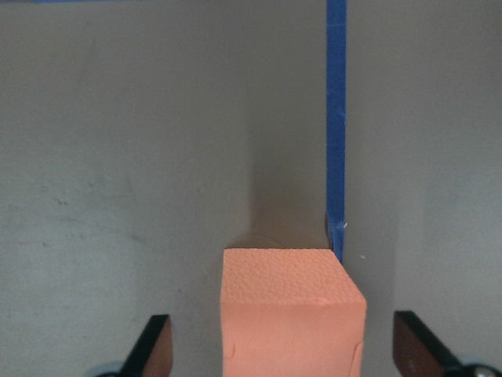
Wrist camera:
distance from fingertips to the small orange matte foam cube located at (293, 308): 2.2 cm
